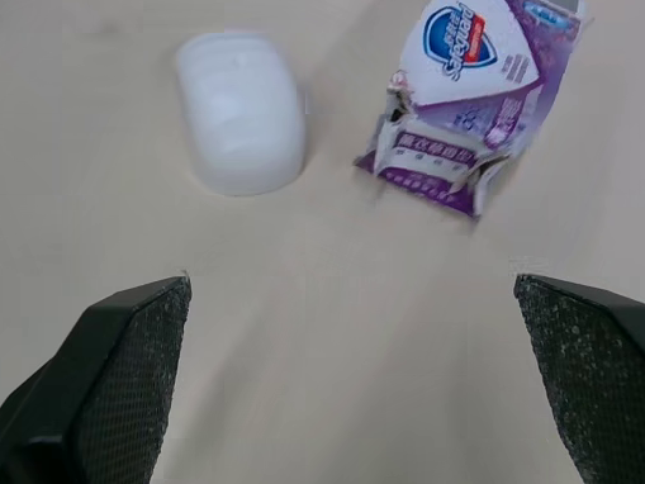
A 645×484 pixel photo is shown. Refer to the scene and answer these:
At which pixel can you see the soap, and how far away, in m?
[240,110], 0.154 m

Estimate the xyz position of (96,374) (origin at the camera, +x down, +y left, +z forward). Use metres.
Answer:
(0.017, 0.028, 0.061)

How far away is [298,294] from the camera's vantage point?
144 millimetres

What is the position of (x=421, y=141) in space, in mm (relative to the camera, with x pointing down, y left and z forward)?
(-30, -30, 152)

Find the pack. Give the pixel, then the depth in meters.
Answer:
(470, 93), 0.146 meters

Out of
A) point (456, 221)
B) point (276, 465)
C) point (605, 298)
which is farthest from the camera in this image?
point (456, 221)

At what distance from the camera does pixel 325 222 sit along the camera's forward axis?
161 mm

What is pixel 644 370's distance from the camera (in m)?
0.07

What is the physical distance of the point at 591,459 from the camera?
7.5cm

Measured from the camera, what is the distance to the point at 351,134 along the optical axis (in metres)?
0.18

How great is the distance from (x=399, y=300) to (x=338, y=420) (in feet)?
0.13

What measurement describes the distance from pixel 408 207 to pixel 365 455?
3.25 inches

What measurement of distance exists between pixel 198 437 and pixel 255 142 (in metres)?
0.09

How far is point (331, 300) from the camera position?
0.14 meters

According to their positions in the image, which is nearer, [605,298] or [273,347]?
[605,298]

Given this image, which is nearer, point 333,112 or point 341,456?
point 341,456

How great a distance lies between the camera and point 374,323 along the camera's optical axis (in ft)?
0.46

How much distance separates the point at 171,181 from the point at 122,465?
11.3 cm

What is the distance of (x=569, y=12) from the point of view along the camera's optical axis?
15.3cm
